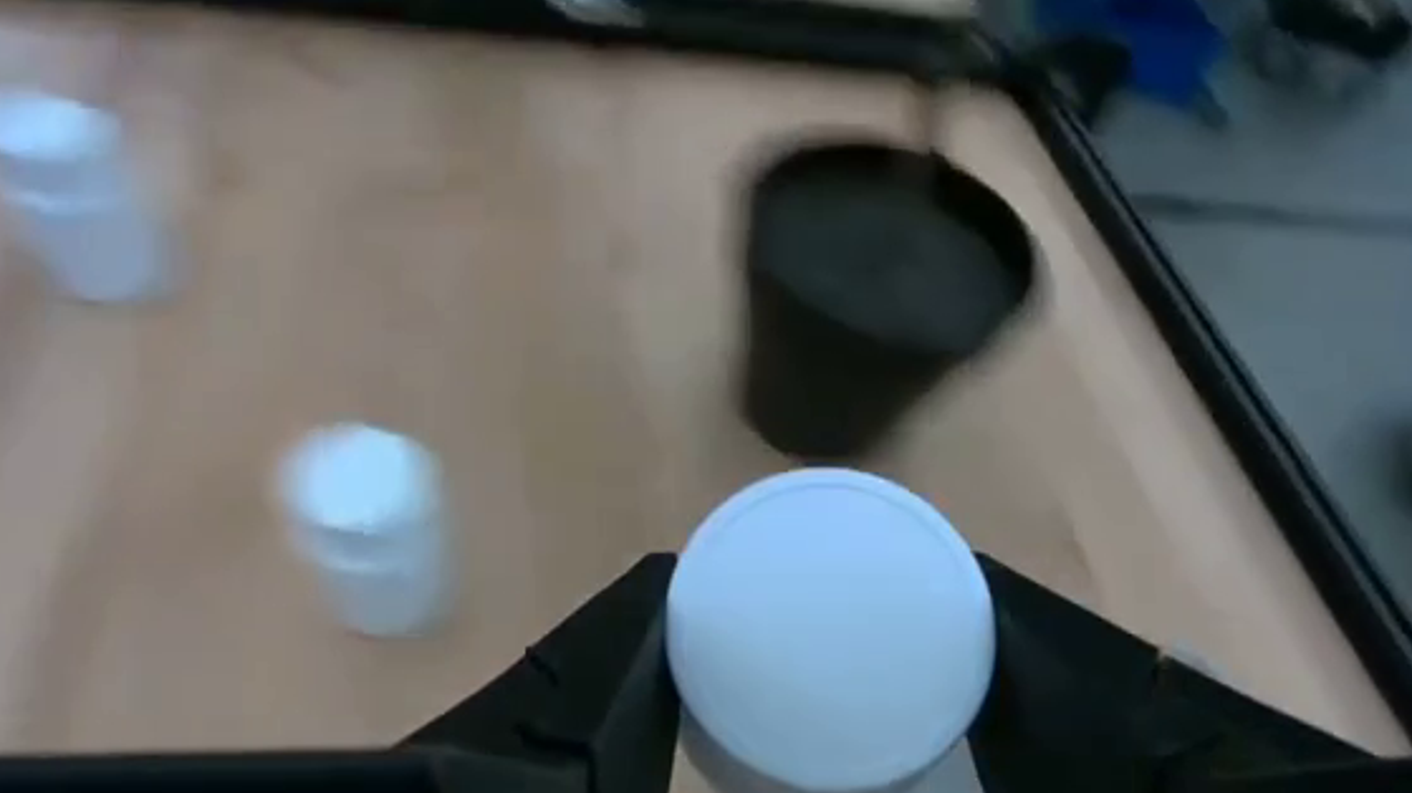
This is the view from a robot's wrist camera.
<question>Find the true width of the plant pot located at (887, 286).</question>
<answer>Approximately 9.7 centimetres.</answer>
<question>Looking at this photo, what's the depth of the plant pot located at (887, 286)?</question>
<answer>Looks like 29.4 centimetres.</answer>
